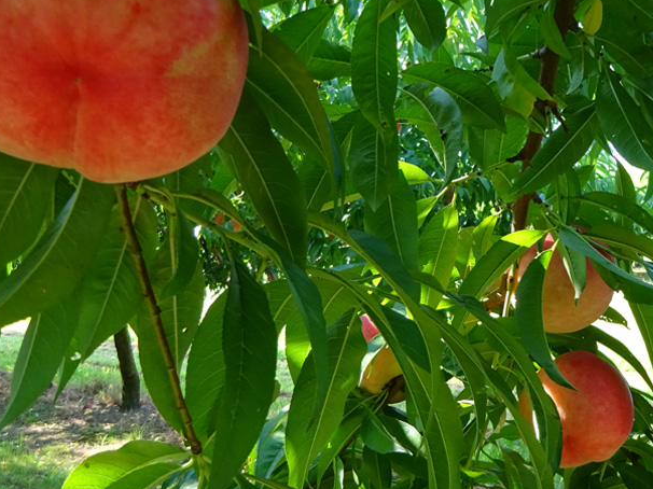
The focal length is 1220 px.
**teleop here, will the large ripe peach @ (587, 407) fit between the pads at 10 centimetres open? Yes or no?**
Yes.

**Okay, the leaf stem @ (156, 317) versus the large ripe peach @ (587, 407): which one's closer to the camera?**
The leaf stem is the nearer one.

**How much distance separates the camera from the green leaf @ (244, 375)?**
It's about 59.7 centimetres away.

